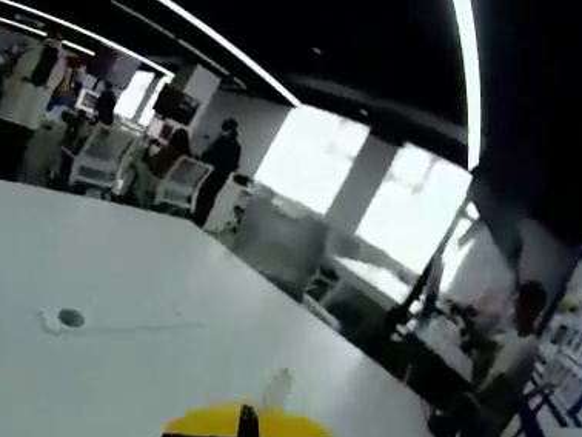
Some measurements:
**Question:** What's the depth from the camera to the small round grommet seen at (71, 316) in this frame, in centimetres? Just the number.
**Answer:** 37.1

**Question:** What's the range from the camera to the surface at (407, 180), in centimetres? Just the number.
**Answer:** 472.8

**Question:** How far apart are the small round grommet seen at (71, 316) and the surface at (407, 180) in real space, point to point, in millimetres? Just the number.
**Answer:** 4882

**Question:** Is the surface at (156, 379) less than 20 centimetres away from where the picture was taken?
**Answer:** no

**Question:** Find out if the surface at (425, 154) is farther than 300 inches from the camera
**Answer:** no

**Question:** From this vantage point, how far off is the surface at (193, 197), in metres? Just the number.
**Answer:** 3.196

